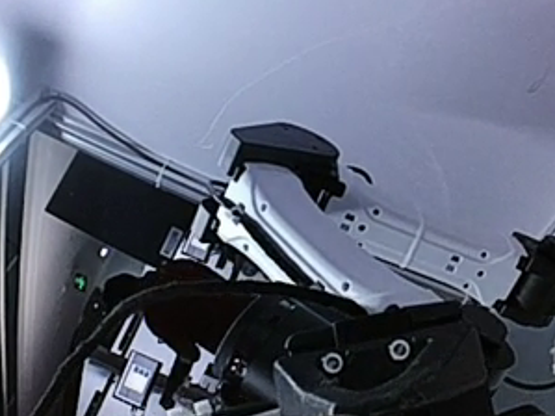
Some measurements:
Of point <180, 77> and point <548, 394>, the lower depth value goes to point <548, 394>.
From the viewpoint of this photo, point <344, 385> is 19.6 cm away.
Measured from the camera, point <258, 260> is 44.0 cm away.
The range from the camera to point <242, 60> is 76.2 cm.
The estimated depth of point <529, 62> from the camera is 67.6 cm.
